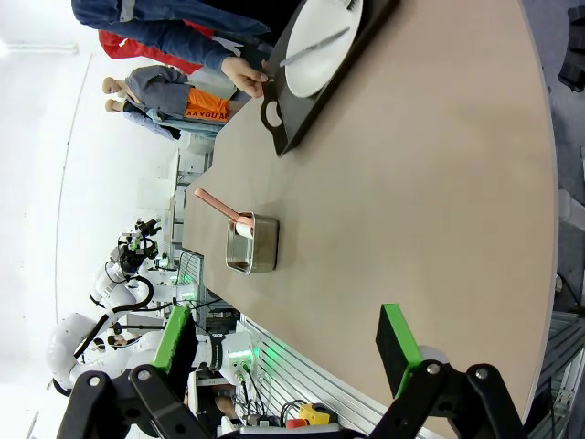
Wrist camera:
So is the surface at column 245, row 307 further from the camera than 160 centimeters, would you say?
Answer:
No.
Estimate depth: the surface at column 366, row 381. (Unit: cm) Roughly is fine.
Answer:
~39 centimeters.
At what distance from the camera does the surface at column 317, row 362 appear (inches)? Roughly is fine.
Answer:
~19 inches.
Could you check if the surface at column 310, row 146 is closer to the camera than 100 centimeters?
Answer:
Yes.
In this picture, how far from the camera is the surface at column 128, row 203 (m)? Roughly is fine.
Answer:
~4.51 meters.
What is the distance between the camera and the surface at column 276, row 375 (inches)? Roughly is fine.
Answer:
~37 inches.
